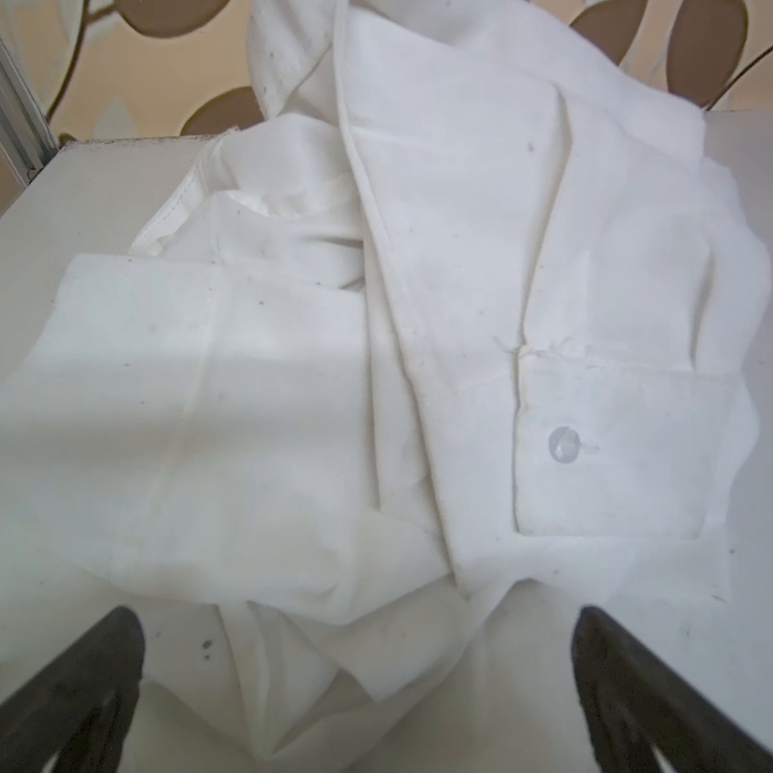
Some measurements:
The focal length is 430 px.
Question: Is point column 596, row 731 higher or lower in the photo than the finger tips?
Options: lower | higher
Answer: lower

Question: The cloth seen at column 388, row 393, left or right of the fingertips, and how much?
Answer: 10 mm right.

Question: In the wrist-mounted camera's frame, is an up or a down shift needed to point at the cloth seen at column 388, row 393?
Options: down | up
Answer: up

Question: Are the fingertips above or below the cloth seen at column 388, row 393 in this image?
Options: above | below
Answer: below

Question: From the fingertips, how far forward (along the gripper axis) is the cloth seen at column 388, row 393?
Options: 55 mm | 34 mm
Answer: 55 mm

